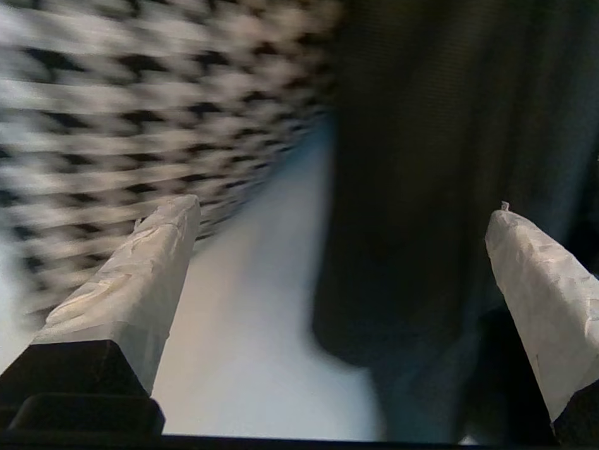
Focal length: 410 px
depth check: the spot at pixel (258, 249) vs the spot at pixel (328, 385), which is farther spot at pixel (258, 249)
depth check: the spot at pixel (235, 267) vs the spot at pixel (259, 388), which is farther spot at pixel (235, 267)
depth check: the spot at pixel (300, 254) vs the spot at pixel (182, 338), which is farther spot at pixel (300, 254)
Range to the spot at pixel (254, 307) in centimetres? 24.9
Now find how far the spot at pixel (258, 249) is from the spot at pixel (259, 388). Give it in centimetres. 9.0
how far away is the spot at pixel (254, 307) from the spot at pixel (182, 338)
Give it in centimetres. 4.5
